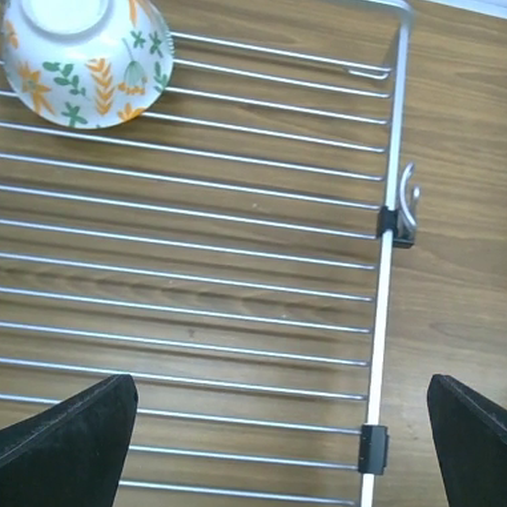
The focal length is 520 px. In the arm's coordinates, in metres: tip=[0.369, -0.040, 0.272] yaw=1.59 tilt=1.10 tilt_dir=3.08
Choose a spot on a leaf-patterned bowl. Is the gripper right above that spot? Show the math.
Leaf-patterned bowl: at (88, 60)
Going straight down, the gripper lands at: (247, 419)
Error right in the image ≈ -0.110 m
Error up in the image ≈ 0.225 m
Image right, in the arm's axes = (cos(yaw), sin(yaw)) = (cos(1.59), sin(1.59)) = (-0.019, 1.000)
Image up, in the arm's axes = (-sin(yaw), cos(yaw)) = (-1.000, -0.019)
Move = error right × image right + error up × image up = -0.110 × (-0.019, 1.000) + 0.225 × (-1.000, -0.019) = (-0.223, -0.114) m
New position = tip + move = (0.369, -0.040) + (-0.223, -0.114) = (0.146, -0.154) m
Distance to move = √((-0.223)² + (-0.114)²) = 0.250 m
Lined up (within 0.02 m)? 0.250 ≥ 0.02, so no
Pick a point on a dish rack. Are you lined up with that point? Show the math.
Dish rack: at (197, 249)
Going straight down, the gripper lands at: (247, 419)
Error right in the image ≈ -0.041 m
Error up in the image ≈ 0.133 m
Image right, in the arm's axes = (cos(yaw), sin(yaw)) = (cos(1.59), sin(1.59)) = (-0.019, 1.000)
Image up, in the arm's axes = (-sin(yaw), cos(yaw)) = (-1.000, -0.019)
Move = error right × image right + error up × image up = -0.041 × (-0.019, 1.000) + 0.133 × (-1.000, -0.019) = (-0.132, -0.044) m
New position = tip + move = (0.369, -0.040) + (-0.132, -0.044) = (0.237, -0.084) m
Distance to move = √((-0.132)² + (-0.044)²) = 0.139 m
Lined up (within 0.02 m)? 0.139 ≥ 0.02, so no
